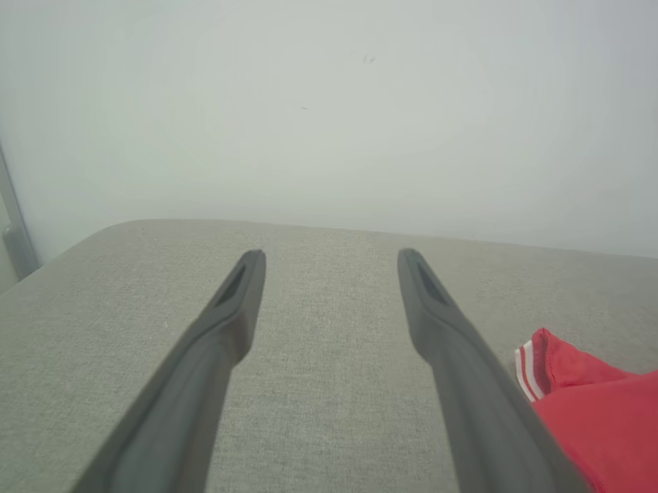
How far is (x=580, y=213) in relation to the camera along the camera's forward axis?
67.0cm

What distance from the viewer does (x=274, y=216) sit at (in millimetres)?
703

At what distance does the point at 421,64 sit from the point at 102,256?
56.7cm

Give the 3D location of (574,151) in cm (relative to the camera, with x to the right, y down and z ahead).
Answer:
(47.6, -18.4, 61.5)

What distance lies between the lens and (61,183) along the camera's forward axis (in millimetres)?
696

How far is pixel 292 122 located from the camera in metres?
0.619

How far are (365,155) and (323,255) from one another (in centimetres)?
28.6

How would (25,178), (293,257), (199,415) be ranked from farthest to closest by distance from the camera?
1. (25,178)
2. (293,257)
3. (199,415)

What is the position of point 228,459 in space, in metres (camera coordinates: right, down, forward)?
(-0.062, 0.132, 0.213)

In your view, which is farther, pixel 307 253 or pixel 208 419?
pixel 307 253

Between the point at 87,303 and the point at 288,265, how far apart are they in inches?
8.04

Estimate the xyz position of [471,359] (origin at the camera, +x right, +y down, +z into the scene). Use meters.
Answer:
(0.029, 0.023, 0.067)

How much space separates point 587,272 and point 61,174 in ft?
3.112

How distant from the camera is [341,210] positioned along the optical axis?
690 mm

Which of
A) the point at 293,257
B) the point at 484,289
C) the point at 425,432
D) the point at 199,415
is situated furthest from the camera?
the point at 293,257

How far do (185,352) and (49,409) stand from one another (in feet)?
0.816

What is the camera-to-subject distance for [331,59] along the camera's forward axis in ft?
1.869

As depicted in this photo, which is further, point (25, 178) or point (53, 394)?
point (25, 178)

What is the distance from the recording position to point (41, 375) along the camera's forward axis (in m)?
0.259

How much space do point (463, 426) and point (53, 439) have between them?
271 mm

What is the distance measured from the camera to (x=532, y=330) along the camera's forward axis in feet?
1.063

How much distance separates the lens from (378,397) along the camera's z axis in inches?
10.01

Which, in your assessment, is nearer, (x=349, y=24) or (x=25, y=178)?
(x=349, y=24)
